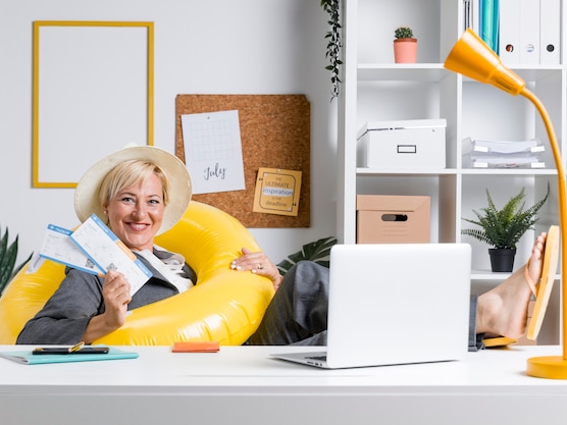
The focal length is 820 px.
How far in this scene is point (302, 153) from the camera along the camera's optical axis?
11.5ft

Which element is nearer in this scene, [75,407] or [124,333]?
[75,407]

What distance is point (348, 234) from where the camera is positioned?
3117 mm

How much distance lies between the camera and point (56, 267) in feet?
8.97

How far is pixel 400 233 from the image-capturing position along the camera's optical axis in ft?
10.4

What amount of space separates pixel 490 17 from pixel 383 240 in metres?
0.96

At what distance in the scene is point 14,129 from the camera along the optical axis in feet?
11.4

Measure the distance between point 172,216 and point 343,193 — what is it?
70cm

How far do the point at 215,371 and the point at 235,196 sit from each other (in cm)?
214

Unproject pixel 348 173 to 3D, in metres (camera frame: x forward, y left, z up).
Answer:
(3.12, -0.25, 0.15)

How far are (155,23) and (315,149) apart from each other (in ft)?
2.84

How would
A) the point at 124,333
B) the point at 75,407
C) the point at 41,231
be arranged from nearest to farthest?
the point at 75,407 → the point at 124,333 → the point at 41,231

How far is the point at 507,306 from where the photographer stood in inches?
70.4

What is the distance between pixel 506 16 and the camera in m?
3.18

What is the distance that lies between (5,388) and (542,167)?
7.96 ft

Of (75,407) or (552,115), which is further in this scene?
(552,115)

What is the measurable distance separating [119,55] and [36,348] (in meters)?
2.10

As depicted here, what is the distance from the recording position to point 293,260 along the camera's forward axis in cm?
340

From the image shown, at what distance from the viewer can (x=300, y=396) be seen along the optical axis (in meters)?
1.25

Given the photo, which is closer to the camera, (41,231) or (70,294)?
(70,294)

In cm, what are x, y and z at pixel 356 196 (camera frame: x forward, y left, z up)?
(316, -28, 6)

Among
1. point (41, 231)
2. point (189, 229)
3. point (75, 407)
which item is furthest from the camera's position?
point (41, 231)

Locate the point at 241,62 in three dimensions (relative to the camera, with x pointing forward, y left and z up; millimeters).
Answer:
(3496, 181, 640)
